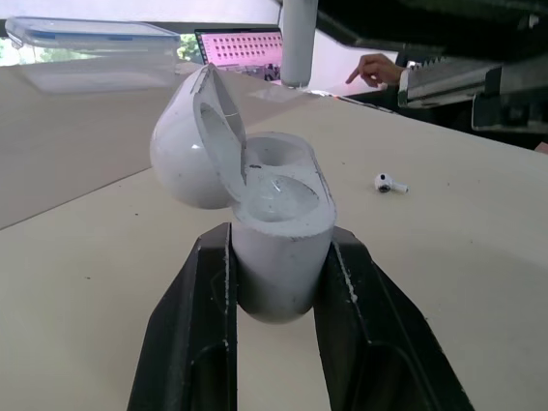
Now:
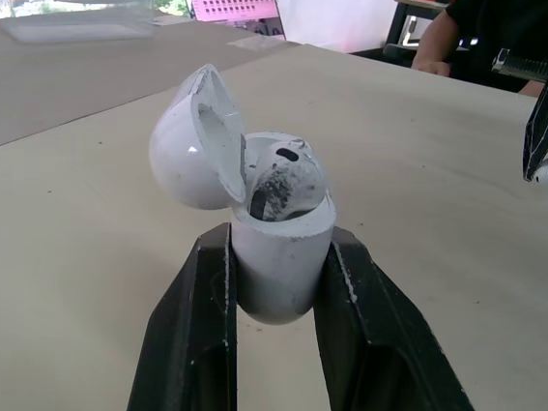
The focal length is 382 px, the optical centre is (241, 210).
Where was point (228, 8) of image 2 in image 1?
[239, 53]
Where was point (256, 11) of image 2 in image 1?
[266, 56]
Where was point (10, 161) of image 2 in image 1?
[43, 235]
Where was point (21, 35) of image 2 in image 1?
[44, 84]
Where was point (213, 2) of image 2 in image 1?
[224, 47]
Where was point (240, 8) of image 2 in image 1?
[250, 53]
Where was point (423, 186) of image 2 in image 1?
[476, 266]
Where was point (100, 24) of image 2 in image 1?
[123, 75]
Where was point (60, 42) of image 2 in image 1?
[82, 91]
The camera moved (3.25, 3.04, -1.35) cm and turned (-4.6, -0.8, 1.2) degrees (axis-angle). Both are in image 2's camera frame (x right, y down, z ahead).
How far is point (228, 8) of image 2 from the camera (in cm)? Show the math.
In image 1: (239, 53)
Lens distortion: small
Without the rotation = (239, 53) rotated by (4.6, 0.8, -1.2) degrees = (241, 16)
Shift in x = 241 - 228 = 13 px
Pixels from centre = 241 - 241 = 0 px
Depth = (focal length * move right - pixels from centre * move ahead) / shift = (382 * 3.25 - 0 * (-1.35)) / 13 = (1241.5 - 0) / 13 = 1241.5 / 13 = 95.5 cm
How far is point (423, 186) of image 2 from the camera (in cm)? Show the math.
In image 1: (476, 266)
Lens distortion: small
Without the rotation = (476, 266) rotated by (4.6, 0.8, -1.2) degrees = (482, 230)
Shift in x = 482 - 423 = 59 px
Pixels from centre = 482 - 241 = 241 px
Depth = (focal length * move right - pixels from centre * move ahead) / shift = (382 * 3.25 - 241 * (-1.35)) / 59 = (1241.5 - (-325.35)) / 59 = 1566.85 / 59 = 26.6 cm
